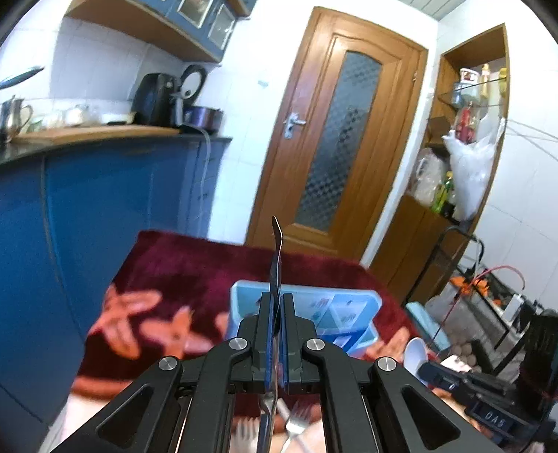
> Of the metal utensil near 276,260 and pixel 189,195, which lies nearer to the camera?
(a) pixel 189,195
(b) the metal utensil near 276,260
b
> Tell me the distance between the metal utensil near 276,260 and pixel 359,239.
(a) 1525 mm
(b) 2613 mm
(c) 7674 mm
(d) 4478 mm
a
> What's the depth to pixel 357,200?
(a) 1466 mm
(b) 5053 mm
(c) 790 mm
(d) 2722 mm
a
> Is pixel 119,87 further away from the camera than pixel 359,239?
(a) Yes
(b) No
b
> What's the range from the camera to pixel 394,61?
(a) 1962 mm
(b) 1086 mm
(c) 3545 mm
b
